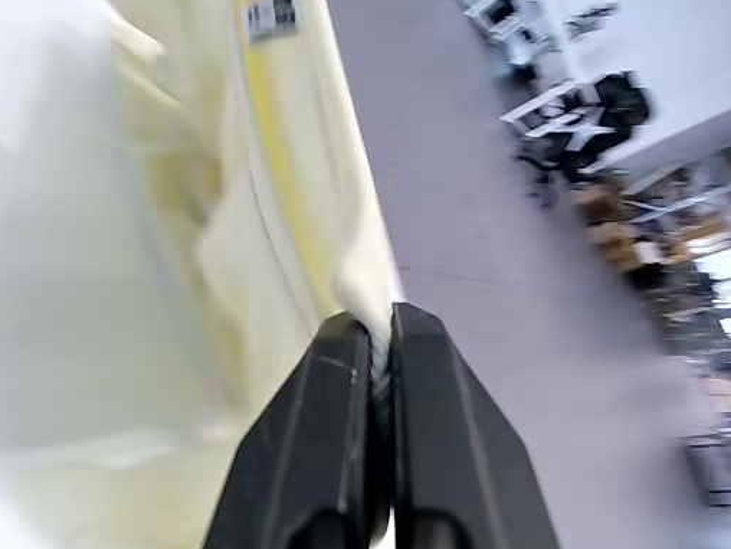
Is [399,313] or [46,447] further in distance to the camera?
[46,447]

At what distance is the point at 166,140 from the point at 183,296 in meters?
0.10

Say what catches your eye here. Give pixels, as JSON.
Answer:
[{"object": "cloth", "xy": [274, 133]}]

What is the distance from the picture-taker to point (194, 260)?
10.92 inches

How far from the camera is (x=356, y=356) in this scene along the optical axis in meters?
0.07

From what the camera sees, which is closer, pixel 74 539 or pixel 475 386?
pixel 475 386

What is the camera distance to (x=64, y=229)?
0.819 ft

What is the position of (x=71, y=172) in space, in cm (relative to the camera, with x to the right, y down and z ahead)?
(-17.0, -5.9, 26.3)

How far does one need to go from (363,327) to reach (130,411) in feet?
0.70

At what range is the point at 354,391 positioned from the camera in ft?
0.21

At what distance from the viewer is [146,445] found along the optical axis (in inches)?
9.27

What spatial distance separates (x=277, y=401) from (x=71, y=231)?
0.24m

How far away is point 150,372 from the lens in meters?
0.25

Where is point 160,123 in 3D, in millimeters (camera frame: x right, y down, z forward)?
(-133, -98, 294)

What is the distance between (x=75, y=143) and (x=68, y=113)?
20 millimetres

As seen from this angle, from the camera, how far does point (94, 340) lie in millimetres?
239

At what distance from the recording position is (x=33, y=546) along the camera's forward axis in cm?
19.4
